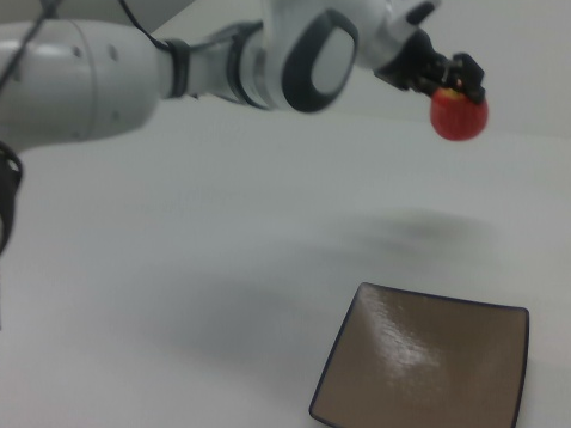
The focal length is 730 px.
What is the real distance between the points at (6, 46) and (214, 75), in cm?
28.8
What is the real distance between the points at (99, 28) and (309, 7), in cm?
23.2
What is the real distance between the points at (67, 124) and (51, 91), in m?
0.034
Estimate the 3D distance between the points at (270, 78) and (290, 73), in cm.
2.6
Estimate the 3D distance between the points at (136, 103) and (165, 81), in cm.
14.6
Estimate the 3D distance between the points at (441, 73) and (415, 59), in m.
0.050
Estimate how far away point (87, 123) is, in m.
0.611
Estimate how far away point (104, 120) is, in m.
0.613
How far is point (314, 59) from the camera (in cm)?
73.7
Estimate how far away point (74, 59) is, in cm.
59.2
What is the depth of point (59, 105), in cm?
58.7
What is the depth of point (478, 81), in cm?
89.5
